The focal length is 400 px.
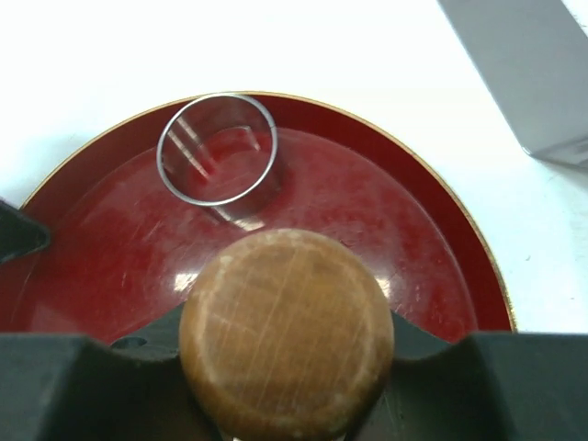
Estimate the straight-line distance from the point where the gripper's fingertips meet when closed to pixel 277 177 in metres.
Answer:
0.10

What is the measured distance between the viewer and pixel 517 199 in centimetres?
22.8

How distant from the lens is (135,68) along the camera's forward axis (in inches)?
11.55

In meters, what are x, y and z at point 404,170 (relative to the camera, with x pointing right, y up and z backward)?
(0.063, 0.028, -0.226)

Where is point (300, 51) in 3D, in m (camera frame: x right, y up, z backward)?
(0.005, 0.118, -0.277)

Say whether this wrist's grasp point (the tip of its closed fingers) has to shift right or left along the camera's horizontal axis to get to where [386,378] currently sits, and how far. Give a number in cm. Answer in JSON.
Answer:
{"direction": "right", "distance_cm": 1.7}

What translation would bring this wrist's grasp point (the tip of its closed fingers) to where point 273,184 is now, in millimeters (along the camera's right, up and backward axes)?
(-9, 39, -84)

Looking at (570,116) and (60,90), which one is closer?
(570,116)

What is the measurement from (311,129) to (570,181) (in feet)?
0.50

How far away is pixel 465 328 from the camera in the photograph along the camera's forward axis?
0.21 metres

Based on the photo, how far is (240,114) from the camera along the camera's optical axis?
24.7 cm

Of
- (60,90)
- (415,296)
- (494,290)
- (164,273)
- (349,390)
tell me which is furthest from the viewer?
(60,90)

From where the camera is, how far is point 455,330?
0.21 m

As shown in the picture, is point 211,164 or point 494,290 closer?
point 494,290

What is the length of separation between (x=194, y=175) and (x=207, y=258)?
5.4 centimetres

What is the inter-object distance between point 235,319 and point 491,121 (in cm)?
23.1

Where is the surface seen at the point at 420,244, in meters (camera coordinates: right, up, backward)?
(0.071, -0.014, -0.224)

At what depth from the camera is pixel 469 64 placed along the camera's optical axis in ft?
0.84

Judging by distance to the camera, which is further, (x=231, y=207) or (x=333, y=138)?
(x=333, y=138)

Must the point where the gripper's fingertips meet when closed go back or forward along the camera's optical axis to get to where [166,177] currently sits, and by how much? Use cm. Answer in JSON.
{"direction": "forward", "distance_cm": 7.2}

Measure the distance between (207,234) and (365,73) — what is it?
148 millimetres

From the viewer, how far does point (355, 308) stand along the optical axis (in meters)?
0.07

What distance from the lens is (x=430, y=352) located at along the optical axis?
6.9 cm

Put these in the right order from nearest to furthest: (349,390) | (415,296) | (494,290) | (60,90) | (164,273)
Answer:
(349,390), (494,290), (415,296), (164,273), (60,90)

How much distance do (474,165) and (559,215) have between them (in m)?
0.05

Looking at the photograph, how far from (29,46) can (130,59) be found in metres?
0.09

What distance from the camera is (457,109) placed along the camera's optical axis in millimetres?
249
